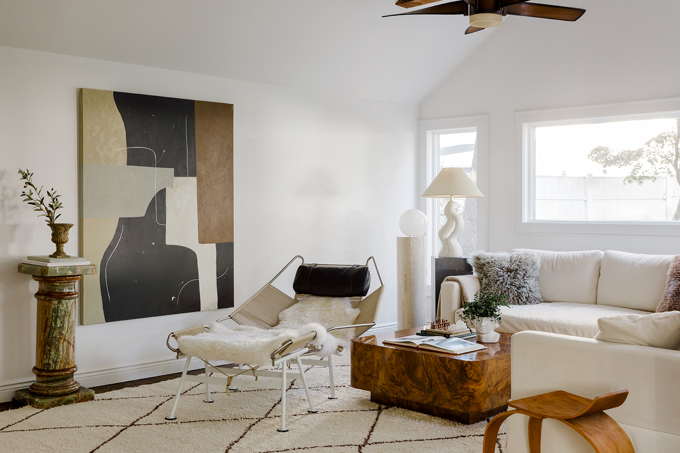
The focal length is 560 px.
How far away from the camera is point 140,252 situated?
3.90m

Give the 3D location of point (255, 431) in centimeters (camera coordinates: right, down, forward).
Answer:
(-43, 104, 284)

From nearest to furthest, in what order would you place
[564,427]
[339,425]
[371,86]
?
1. [564,427]
2. [339,425]
3. [371,86]

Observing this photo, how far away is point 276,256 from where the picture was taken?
15.4 ft

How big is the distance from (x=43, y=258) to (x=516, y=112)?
4.05m

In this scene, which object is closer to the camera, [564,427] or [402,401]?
[564,427]

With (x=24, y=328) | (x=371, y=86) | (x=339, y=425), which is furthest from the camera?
(x=371, y=86)

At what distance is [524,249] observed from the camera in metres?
4.54

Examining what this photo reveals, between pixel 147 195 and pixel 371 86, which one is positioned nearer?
pixel 147 195

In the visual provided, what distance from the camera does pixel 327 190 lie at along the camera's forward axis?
505 centimetres

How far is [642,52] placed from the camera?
4.49 meters

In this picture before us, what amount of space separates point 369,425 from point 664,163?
11.1 feet

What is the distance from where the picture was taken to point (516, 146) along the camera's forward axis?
204 inches

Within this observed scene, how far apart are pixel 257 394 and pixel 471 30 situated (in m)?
2.69

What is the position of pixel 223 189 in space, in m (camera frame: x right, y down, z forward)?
(-0.90, -0.29, 4.33)

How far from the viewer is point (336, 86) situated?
503cm

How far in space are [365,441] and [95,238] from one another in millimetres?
2223

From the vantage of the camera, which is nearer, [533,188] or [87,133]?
[87,133]

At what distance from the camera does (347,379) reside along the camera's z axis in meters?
3.78

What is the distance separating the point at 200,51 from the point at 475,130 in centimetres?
278

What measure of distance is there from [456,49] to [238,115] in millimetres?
2209

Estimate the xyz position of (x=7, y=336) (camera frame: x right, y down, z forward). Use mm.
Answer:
(-2033, 672, 3410)

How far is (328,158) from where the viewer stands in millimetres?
5070
